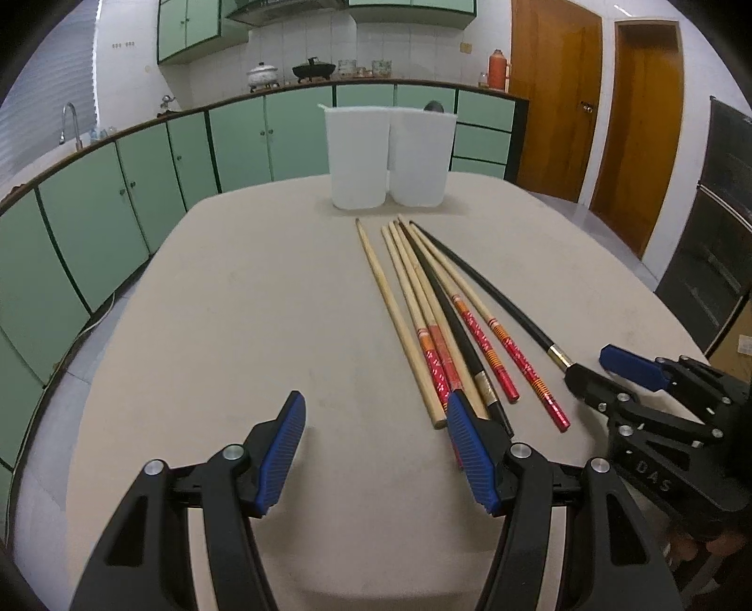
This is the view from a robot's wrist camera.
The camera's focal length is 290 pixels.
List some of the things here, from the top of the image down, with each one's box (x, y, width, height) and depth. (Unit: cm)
1. green cabinet: [336, 84, 58, 23]; 133.8 cm
2. green cabinet: [396, 85, 60, 28]; 132.4 cm
3. green cabinet: [265, 86, 67, 94]; 147.3 cm
4. green cabinet: [457, 90, 59, 42]; 131.5 cm
5. green cabinet: [209, 96, 62, 96]; 149.3 cm
6. white plastic container: [321, 106, 70, 104]; 26.4 cm
7. white plastic container: [389, 109, 68, 98]; 27.7 cm
8. green cabinet: [166, 113, 52, 97]; 144.4 cm
9. green cabinet: [451, 157, 55, 22]; 159.2 cm

